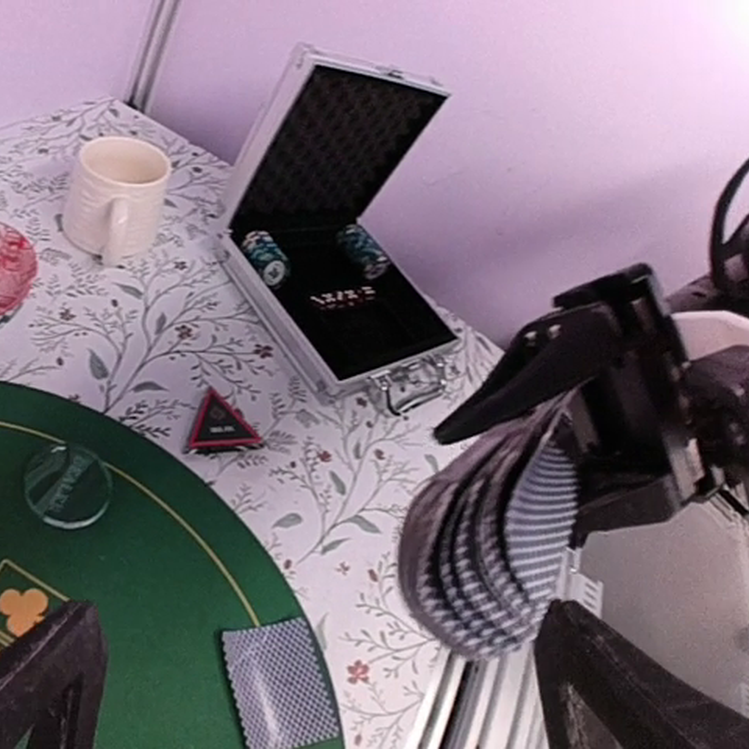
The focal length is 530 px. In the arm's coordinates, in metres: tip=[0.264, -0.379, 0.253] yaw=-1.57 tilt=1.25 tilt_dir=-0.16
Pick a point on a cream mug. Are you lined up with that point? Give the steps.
Cream mug: pixel (113, 211)
Where the gripper would land if it went straight down: (140, 719)
Offset right in the image ≈ -0.114 m
Offset up in the image ≈ 0.360 m
Image right, in the arm's axes = (cos(yaw), sin(yaw)) = (cos(-1.57), sin(-1.57)) = (0.001, -1.000)
Image up, in the arm's axes = (-sin(yaw), cos(yaw)) = (1.000, 0.001)
Move = offset right × image right + offset up × image up = -0.114 × (0.001, -1.000) + 0.360 × (1.000, 0.001) = (0.360, 0.114) m
Target = tip + move = (0.264, -0.379) + (0.360, 0.114) = (0.624, -0.265) m
Distance to move = √(0.360² + 0.114²) = 0.378 m
Lined up (within 0.02 m)? 0.378 ≥ 0.02, so no
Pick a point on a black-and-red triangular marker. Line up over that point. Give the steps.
Black-and-red triangular marker: pixel (220, 429)
Where the gripper would land if it went straight down: (140, 719)
Offset right in the image ≈ 0.026 m
Offset up in the image ≈ 0.220 m
Image right, in the arm's axes = (cos(yaw), sin(yaw)) = (cos(-1.57), sin(-1.57)) = (0.001, -1.000)
Image up, in the arm's axes = (-sin(yaw), cos(yaw)) = (1.000, 0.001)
Move = offset right × image right + offset up × image up = 0.026 × (0.001, -1.000) + 0.220 × (1.000, 0.001) = (0.220, -0.026) m
Target = tip + move = (0.264, -0.379) + (0.220, -0.026) = (0.484, -0.405) m
Distance to move = √(0.220² + (-0.026)²) = 0.222 m
Lined up before moving (within 0.02 m)? 0.222 ≥ 0.02, so no
